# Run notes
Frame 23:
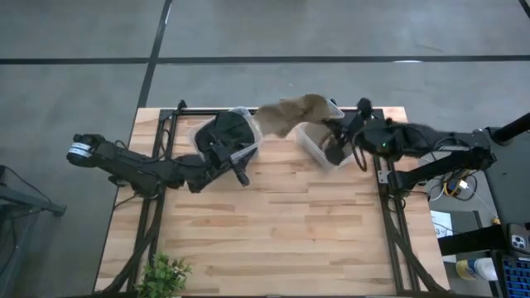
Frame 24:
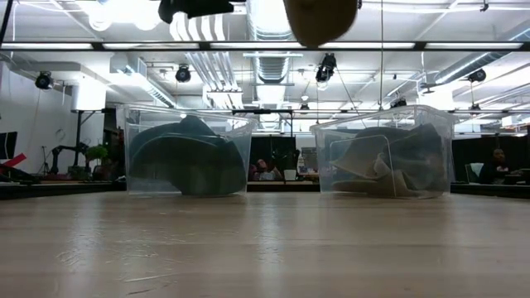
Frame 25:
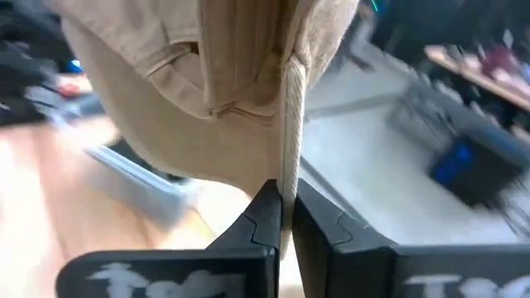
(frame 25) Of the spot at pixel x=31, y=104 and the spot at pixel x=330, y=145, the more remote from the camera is the spot at pixel x=330, y=145.
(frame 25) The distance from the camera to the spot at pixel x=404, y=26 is 3.8 metres.
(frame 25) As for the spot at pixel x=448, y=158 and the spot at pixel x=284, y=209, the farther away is the spot at pixel x=448, y=158.
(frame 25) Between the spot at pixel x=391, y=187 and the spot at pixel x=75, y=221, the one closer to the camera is the spot at pixel x=75, y=221.
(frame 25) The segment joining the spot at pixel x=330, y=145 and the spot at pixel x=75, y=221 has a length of 2.2 metres.
